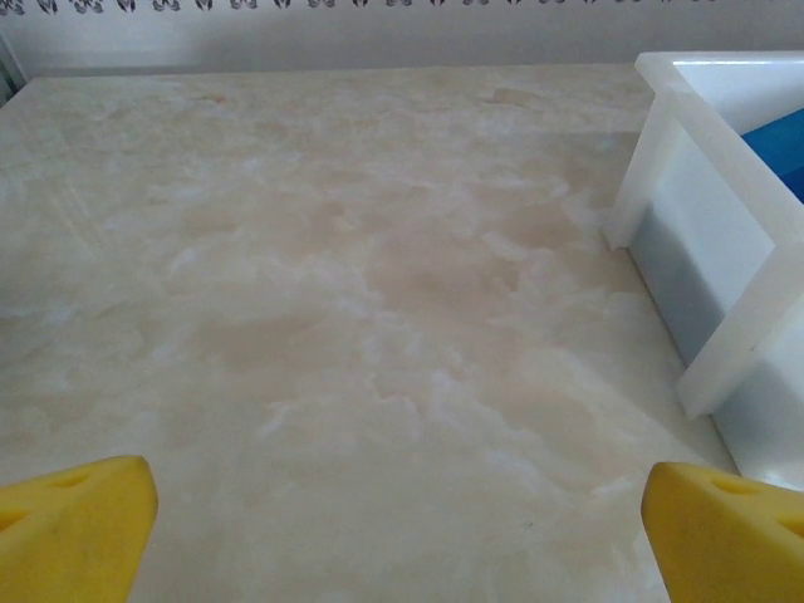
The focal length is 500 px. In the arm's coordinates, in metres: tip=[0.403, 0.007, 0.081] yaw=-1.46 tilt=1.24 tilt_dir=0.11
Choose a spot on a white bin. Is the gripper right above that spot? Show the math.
White bin: pixel (707, 220)
Spot straight below the gripper: (393, 589)
Offset right in the image: about 0.111 m
Offset up in the image: about 0.105 m
Image right, in the arm's axes = (cos(yaw), sin(yaw)) = (cos(-1.46), sin(-1.46)) = (0.111, -0.994)
Image up, in the arm's axes = (-sin(yaw), cos(yaw)) = (0.994, 0.111)
Move = offset right * image right + offset up * image up = 0.111 * (0.111, -0.994) + 0.105 * (0.994, 0.111) = (0.117, -0.099) m
Target = tip + move = (0.403, 0.007) + (0.117, -0.099) = (0.520, -0.092) m
Distance to move = sqrt(0.117^2 + (-0.099)^2) = 0.153 m
Lined up (within 0.02 m)? 0.153 >= 0.02, so no
